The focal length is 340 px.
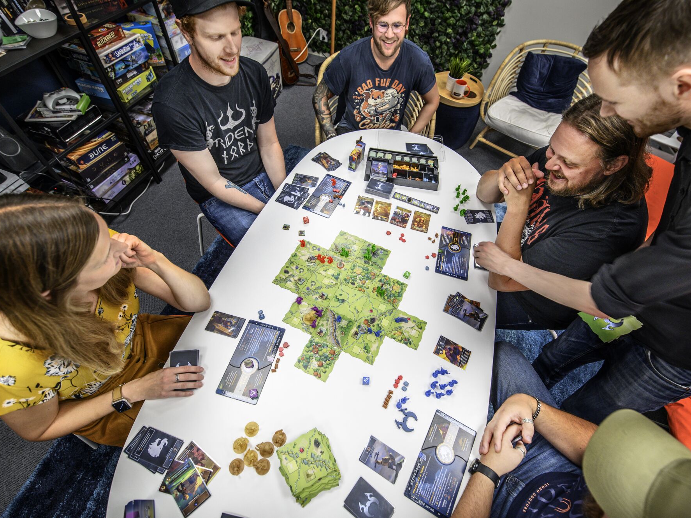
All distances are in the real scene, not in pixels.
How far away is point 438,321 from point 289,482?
742 mm

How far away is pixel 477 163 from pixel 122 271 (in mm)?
3161

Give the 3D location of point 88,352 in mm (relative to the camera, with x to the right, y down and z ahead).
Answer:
(-751, 276, 1045)

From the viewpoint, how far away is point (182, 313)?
7.36 feet

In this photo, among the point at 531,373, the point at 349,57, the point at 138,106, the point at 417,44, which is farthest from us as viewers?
the point at 417,44

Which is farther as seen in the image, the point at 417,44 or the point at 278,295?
the point at 417,44

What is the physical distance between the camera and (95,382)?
119cm

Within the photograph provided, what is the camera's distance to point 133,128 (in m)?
2.65

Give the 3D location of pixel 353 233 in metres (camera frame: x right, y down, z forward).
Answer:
(0.04, -0.12, 1.60)

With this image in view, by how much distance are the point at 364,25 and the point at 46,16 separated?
284 centimetres

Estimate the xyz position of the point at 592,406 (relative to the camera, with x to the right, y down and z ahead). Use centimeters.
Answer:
(108, 65, 146)

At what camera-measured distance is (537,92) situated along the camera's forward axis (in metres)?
3.07

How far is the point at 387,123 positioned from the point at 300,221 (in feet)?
4.25

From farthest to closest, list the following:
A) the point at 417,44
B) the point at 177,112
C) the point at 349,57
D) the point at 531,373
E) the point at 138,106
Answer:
the point at 417,44
the point at 138,106
the point at 349,57
the point at 177,112
the point at 531,373

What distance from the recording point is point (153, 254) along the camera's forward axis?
1.25m

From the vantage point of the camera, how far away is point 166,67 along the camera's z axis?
294 centimetres

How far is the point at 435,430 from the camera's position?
1099 millimetres

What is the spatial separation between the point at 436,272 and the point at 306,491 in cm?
93

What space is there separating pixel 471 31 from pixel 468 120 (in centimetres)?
107

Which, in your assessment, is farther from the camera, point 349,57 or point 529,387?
point 349,57

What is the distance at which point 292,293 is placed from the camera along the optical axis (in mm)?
1382

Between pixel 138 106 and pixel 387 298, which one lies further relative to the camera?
pixel 138 106

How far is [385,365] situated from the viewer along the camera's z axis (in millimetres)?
1220
